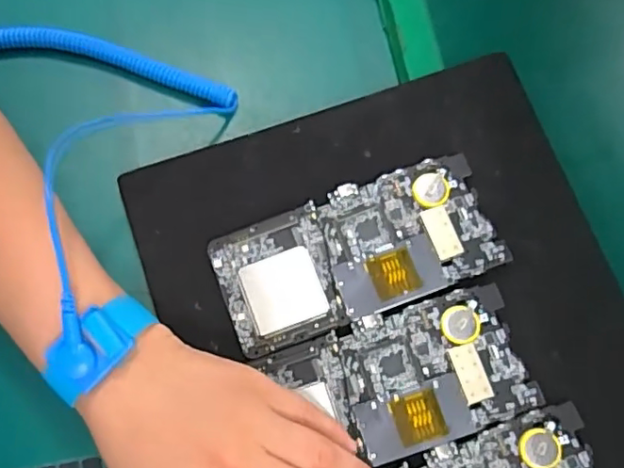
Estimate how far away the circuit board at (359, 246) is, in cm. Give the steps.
Endpoints: (225, 299), (479, 208)
Actual size ≈ 15.2 cm
Size in pixels = √((479 - 225)² + (299 - 208)²) = 270 px
Focal length ≈ 590 px
Distance from the camera = focal length × actual size / size in pixels = 590 × 15.2 / 270 = 33.2 cm
